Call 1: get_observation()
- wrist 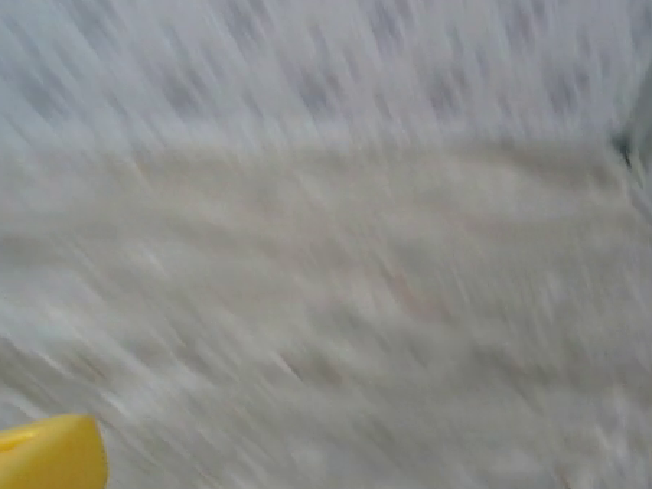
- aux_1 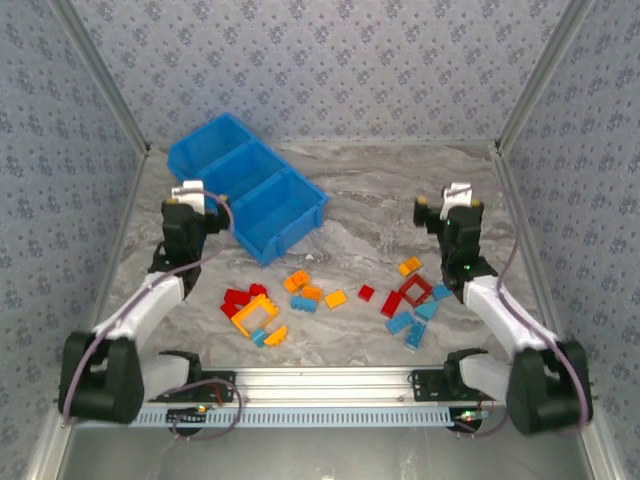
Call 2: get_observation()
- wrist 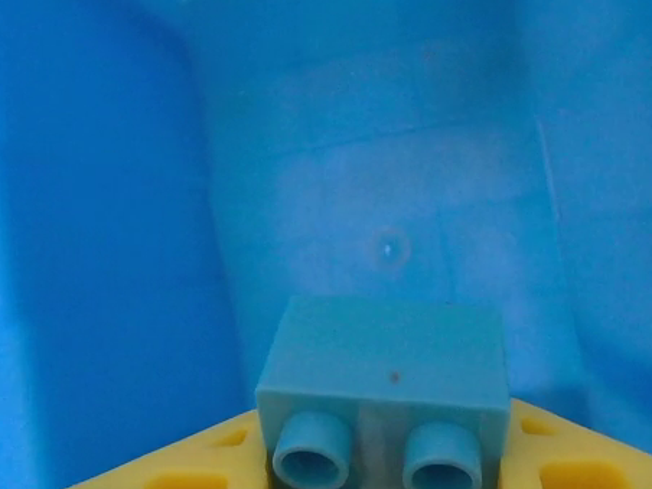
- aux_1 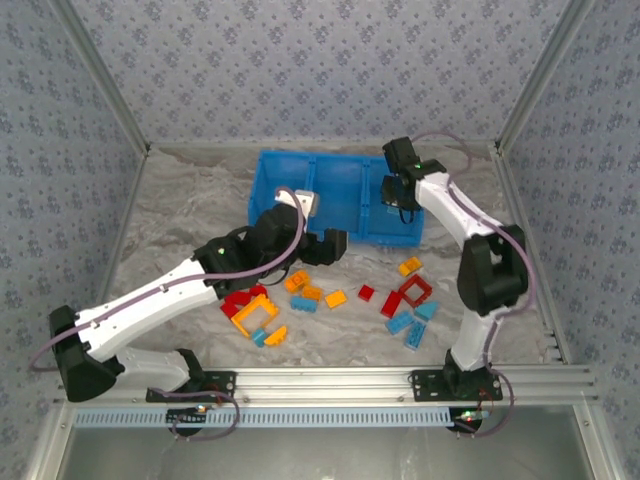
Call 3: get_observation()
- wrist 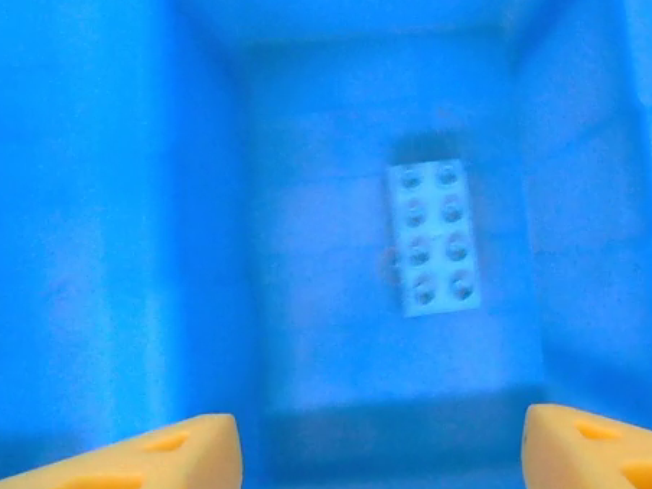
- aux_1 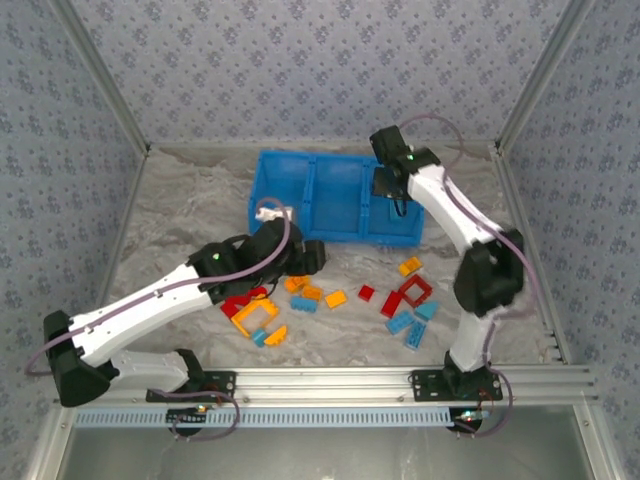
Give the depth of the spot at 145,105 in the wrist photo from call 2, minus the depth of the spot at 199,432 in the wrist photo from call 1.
-13.3 cm
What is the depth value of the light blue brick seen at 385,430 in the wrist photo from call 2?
7.1 cm
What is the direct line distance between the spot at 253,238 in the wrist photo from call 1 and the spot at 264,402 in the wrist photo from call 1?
13.3 cm
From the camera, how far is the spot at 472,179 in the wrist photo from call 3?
25.3 cm
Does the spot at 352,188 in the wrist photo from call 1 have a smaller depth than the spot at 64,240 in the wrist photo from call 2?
no
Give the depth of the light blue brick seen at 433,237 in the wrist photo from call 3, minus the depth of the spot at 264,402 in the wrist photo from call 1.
-8.4 cm
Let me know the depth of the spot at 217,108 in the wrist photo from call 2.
21.7 cm
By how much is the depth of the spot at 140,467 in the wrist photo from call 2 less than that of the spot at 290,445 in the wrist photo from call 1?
22.8 cm
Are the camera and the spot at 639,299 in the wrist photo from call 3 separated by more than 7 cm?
yes
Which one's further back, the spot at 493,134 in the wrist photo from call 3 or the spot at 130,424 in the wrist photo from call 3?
the spot at 493,134 in the wrist photo from call 3
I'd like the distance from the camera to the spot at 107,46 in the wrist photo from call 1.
46.2 cm
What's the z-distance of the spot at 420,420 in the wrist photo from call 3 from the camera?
25.2 cm
